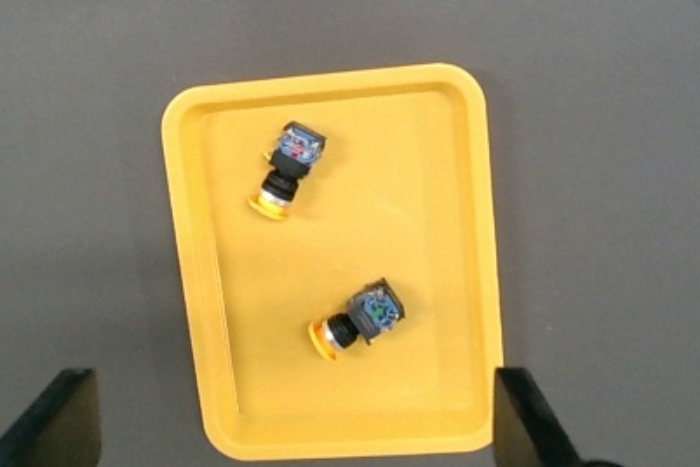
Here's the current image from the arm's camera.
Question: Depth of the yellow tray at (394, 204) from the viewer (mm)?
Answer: It's roughly 580 millimetres from the lens.

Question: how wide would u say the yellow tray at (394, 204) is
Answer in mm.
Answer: Something like 265 millimetres.

